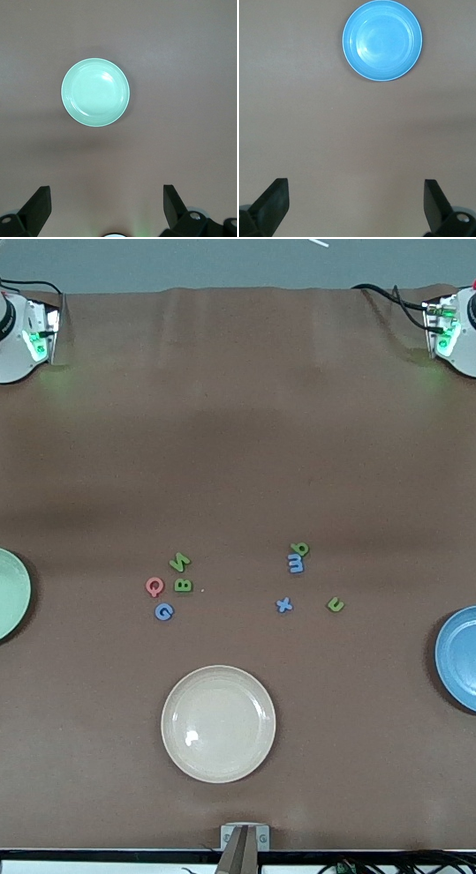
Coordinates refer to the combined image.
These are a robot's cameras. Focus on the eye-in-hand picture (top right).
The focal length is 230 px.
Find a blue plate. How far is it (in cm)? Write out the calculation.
Location: (382, 40)
Edge pixels: (353, 69), (411, 11)
Size in pixels = √((411 − 353)² + (69 − 11)²) = 82 px
Real size ≈ 20.0 cm
Distance from the camera = focal length × real size / size in pixels = 230 × 20.0 / 82 = 56.1 cm
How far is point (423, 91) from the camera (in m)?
0.61
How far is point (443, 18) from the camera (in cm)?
58.5
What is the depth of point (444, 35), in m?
0.59
